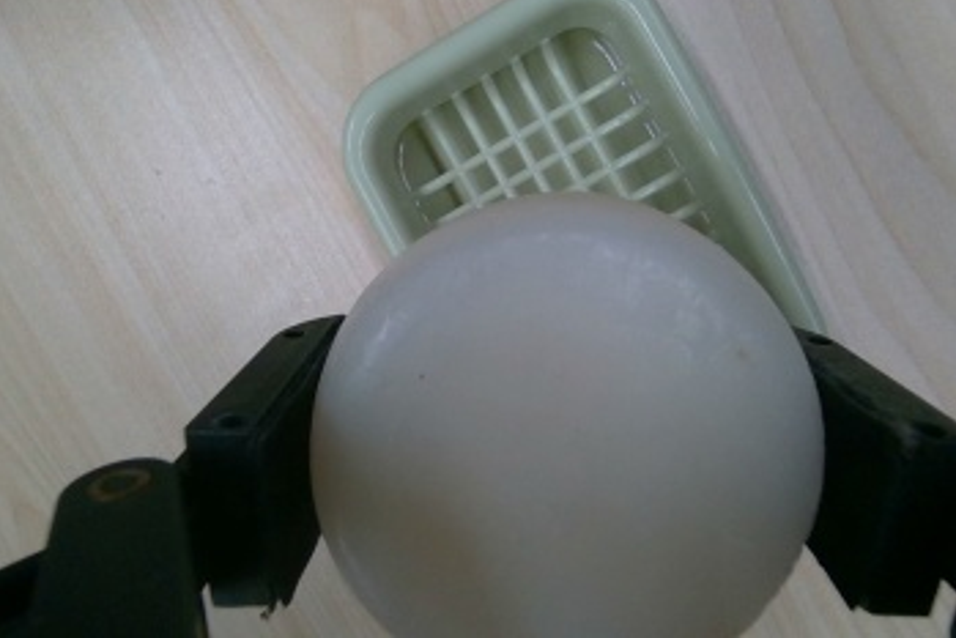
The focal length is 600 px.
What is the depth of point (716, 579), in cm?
7.3
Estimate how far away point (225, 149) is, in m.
0.182
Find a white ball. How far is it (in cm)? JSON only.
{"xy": [565, 442], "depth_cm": 7.0}
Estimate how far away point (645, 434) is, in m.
0.070
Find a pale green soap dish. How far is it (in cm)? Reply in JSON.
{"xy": [554, 99], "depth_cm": 15.7}
